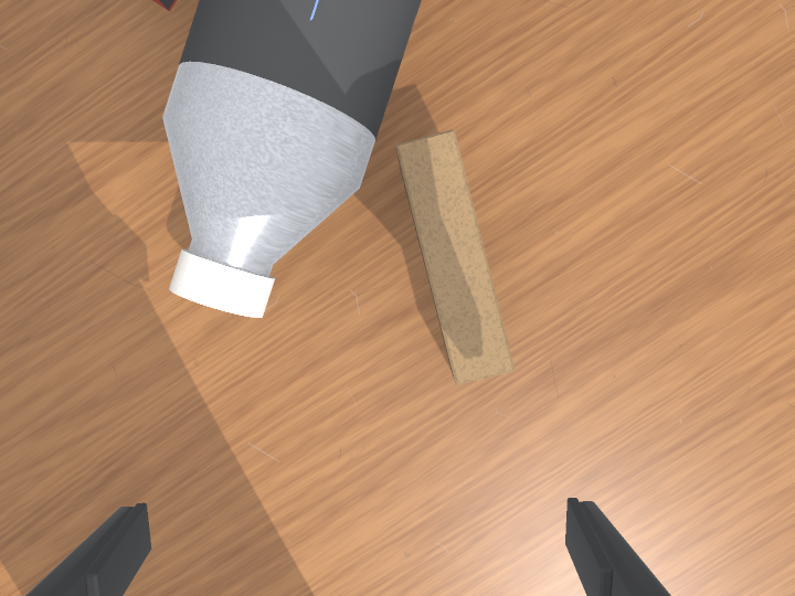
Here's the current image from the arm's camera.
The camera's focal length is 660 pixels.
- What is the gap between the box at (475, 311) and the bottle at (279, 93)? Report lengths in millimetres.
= 7
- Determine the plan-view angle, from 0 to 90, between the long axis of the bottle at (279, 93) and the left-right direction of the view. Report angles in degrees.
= 72
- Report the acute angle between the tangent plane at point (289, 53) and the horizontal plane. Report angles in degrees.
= 12
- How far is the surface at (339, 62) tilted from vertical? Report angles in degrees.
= 52
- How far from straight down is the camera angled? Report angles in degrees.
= 2
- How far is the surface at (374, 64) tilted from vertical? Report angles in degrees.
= 30
